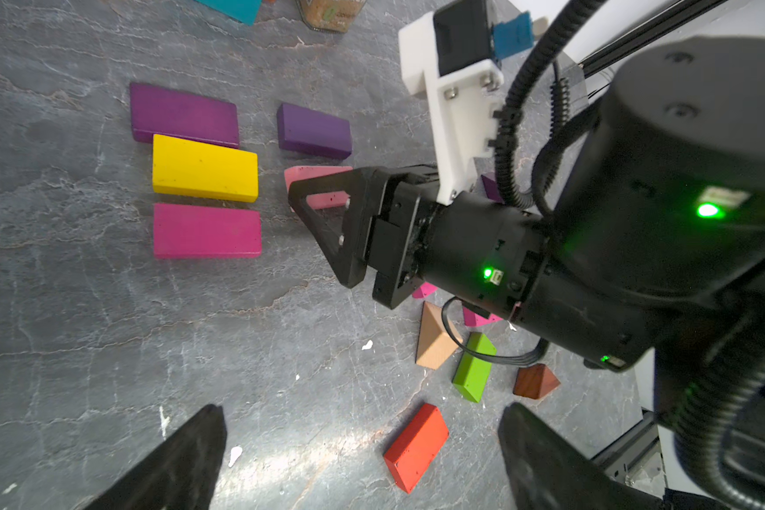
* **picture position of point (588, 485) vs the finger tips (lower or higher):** lower
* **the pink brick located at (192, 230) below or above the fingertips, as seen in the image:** above
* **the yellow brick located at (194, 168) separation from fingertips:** 0.168 m
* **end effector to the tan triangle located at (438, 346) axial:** 0.141 m
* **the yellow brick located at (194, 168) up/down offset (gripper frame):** up by 0.047 m
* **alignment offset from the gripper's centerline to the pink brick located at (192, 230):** left by 0.102 m, then up by 0.017 m
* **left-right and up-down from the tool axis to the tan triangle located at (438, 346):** right by 0.071 m, then down by 0.108 m
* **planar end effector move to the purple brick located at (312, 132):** left by 0.038 m, then up by 0.060 m
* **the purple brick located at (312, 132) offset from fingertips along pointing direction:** 0.188 m
